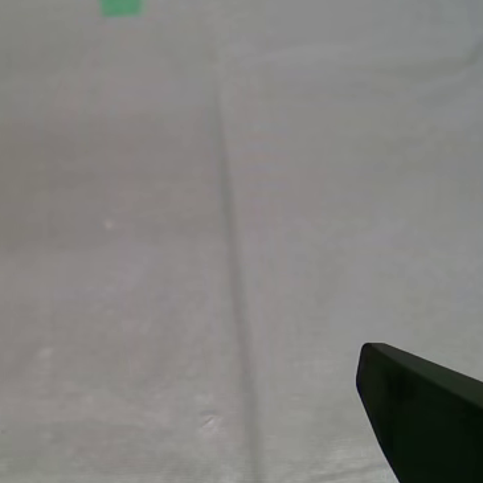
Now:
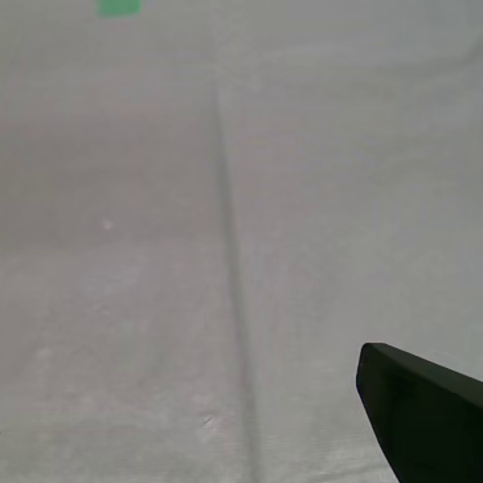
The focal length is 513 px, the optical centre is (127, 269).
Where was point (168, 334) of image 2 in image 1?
[170, 333]
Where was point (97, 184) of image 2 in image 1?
[98, 184]
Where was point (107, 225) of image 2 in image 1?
[109, 225]
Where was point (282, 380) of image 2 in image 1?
[283, 379]
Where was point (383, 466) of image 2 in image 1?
[383, 466]
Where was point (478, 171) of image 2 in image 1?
[478, 172]
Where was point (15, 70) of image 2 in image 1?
[16, 70]
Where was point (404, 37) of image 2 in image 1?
[404, 38]
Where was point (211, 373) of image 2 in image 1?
[212, 373]
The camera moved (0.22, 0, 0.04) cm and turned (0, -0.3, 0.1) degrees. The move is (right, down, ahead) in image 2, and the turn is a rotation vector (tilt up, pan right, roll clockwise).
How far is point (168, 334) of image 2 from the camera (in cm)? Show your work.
Same point in image 1: (170, 333)
Lens distortion: small
Corrected for the turn = (170, 333) rotated by (0, 0.3, -0.1) degrees = (173, 333)
Disparity in x = 173 - 168 = 5 px, too small to triangulate
Depth ≈ 28.5 cm
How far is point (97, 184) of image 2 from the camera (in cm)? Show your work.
Same point in image 1: (98, 184)
Lens distortion: small
Corrected for the turn = (98, 184) rotated by (0, 0.3, -0.1) degrees = (101, 184)
Disparity in x = 101 - 97 = 4 px, too small to triangulate
Depth ≈ 30.3 cm
